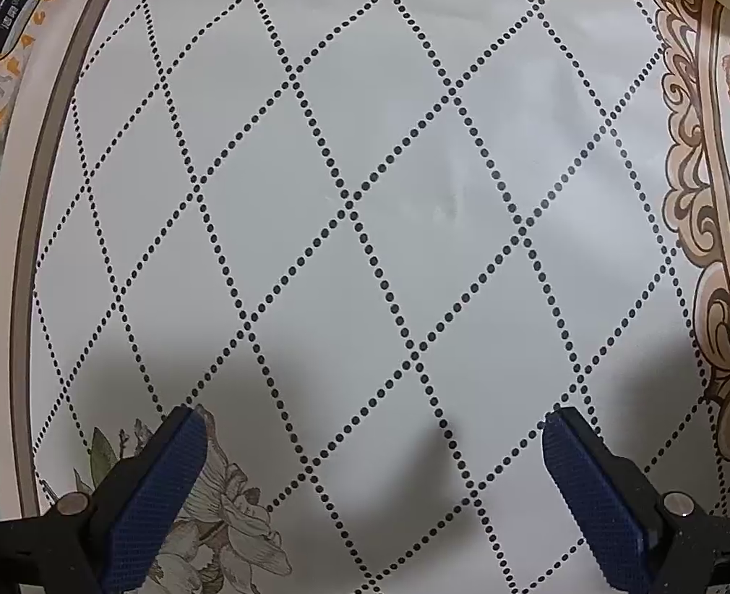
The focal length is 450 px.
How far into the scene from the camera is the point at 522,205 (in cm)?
15.8

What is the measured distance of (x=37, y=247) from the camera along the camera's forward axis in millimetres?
185

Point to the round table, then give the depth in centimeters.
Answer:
(371, 155), 16.5 centimeters

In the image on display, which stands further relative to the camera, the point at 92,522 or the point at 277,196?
the point at 277,196

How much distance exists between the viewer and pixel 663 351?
15.1cm

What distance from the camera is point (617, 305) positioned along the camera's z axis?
0.15 metres

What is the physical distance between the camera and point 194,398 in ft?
0.57

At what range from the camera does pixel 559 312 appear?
157 mm

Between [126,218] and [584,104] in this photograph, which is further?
[126,218]

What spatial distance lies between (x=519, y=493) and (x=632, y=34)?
208mm

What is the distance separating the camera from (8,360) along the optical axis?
18.9 centimetres

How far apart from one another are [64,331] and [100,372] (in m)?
0.03

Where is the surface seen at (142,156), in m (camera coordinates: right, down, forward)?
(-0.102, -0.063, 0.177)

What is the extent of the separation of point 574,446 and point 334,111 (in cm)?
14.6

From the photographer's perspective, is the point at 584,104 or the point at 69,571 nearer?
the point at 69,571

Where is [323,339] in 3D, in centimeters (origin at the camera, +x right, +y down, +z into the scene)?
(-1.6, 1.6, 16.7)

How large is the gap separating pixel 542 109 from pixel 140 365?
202 millimetres

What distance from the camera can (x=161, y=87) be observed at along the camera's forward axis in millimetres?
176
